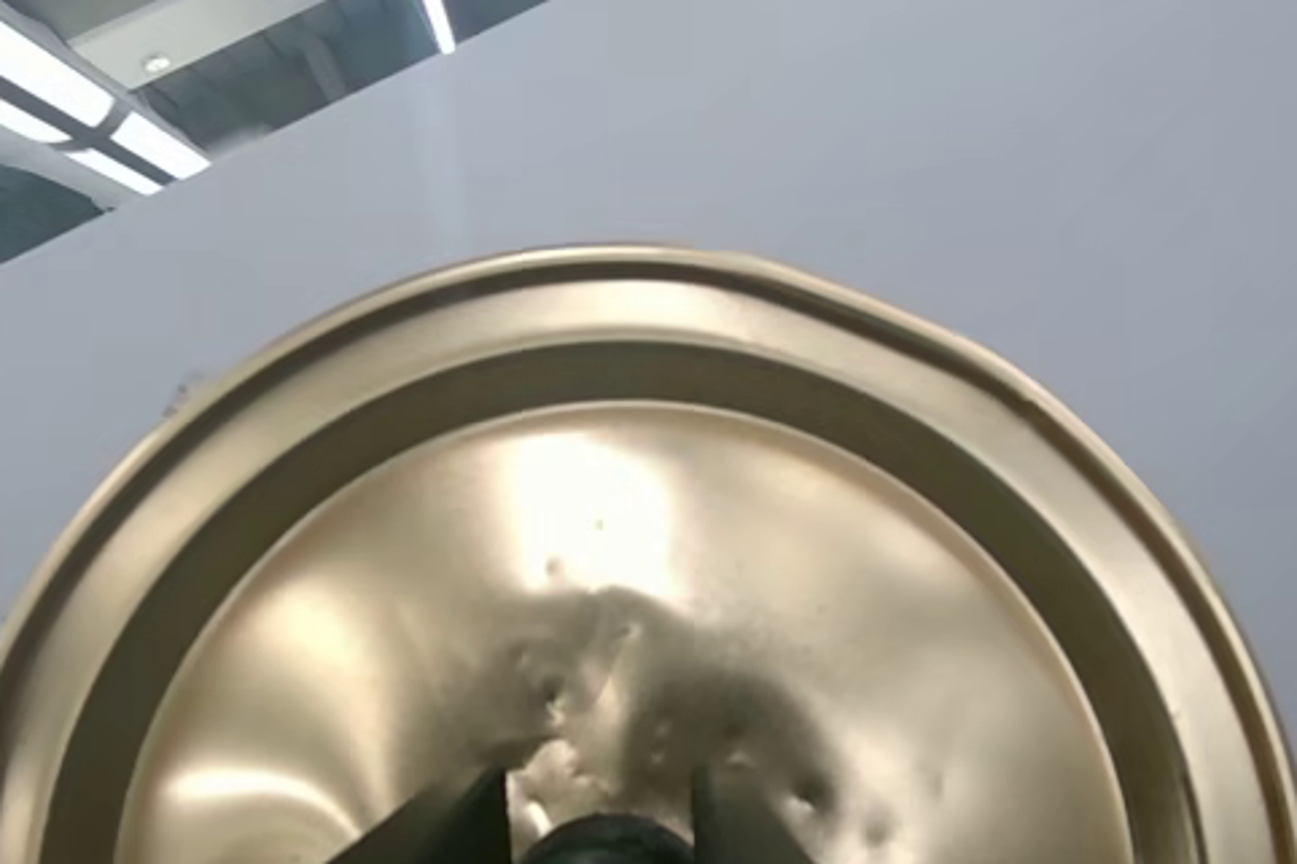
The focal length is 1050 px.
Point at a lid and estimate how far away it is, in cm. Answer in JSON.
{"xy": [606, 518], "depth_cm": 14.2}
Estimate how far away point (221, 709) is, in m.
0.14
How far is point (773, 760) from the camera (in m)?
0.14
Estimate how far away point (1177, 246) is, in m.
0.37
